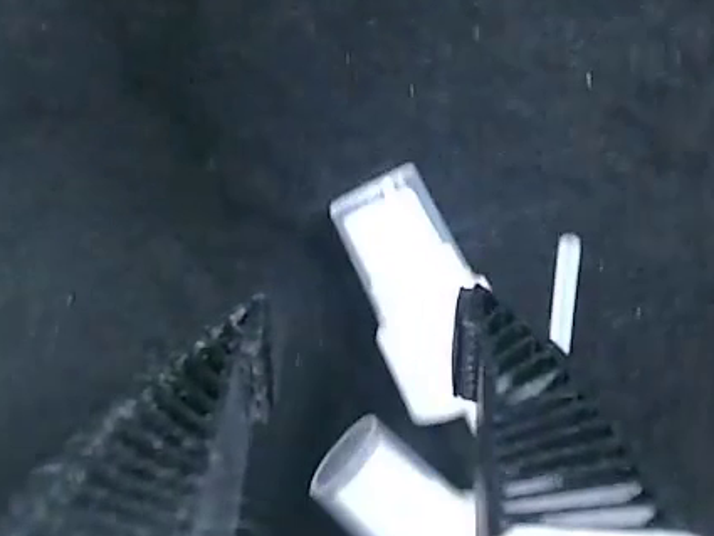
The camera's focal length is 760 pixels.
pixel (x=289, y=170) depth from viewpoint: 14.3 centimetres
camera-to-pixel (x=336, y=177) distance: 14.4 centimetres
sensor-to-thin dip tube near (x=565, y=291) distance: 15.2 centimetres
